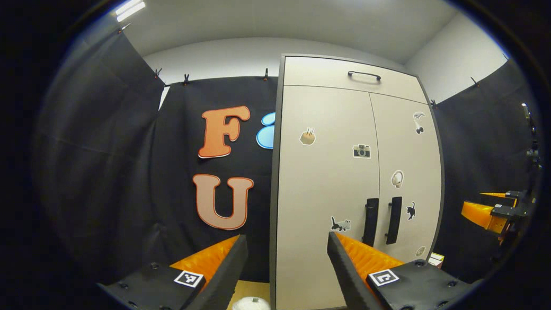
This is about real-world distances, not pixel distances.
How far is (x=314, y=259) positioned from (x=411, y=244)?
0.307m

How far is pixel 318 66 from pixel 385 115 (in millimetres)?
280

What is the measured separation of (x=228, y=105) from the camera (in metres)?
0.889

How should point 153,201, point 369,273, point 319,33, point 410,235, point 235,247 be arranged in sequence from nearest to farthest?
1. point 369,273
2. point 235,247
3. point 410,235
4. point 153,201
5. point 319,33

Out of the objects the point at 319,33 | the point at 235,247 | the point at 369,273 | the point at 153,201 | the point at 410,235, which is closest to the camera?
the point at 369,273

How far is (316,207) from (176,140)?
821mm

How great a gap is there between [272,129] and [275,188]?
0.514 metres

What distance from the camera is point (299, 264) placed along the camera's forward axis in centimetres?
34.2

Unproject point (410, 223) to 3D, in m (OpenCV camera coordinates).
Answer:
(0.380, 0.220, 0.328)

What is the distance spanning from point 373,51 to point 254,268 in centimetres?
282.7

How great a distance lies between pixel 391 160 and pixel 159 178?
3.268 feet

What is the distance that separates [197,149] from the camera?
831 millimetres

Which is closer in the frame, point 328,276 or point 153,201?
point 328,276

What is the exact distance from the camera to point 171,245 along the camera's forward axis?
2.227 feet

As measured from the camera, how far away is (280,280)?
336mm

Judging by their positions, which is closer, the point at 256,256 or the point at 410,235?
the point at 410,235

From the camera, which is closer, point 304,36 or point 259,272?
point 259,272

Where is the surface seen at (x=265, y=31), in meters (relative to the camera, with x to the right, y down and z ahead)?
(-0.141, -1.612, 1.456)

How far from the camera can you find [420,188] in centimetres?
34.5

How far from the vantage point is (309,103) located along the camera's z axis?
43.8cm

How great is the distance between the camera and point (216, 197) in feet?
2.570

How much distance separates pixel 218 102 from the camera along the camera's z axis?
89.4cm

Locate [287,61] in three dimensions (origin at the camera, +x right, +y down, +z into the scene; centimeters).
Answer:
(3.6, -36.5, 49.9)
